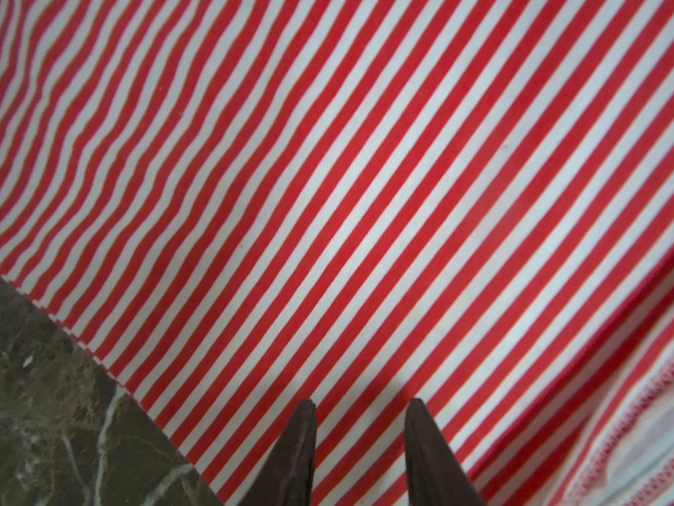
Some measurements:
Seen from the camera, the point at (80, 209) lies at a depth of 13.3 cm.
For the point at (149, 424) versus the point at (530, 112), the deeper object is the point at (149, 424).
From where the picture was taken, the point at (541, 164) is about 9.0 cm away.
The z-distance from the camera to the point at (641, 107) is 8.1 cm.
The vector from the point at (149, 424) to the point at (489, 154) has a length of 17.6 cm.
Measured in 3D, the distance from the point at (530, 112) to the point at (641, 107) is 3.3 cm.
